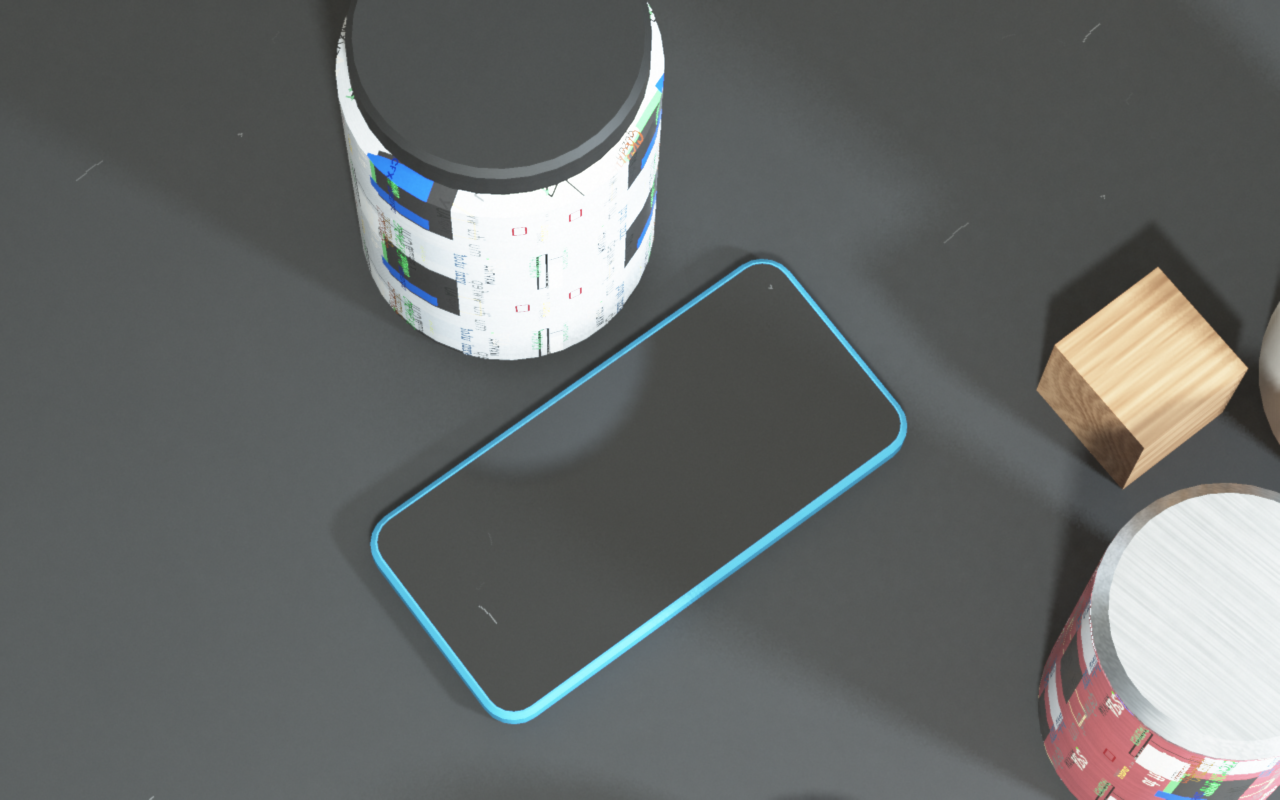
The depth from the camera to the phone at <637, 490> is 37.8 inches.
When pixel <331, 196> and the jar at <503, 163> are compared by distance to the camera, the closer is the jar at <503, 163>.
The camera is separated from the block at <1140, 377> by 37.1 inches.
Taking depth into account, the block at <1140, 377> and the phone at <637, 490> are 5.9 inches apart.
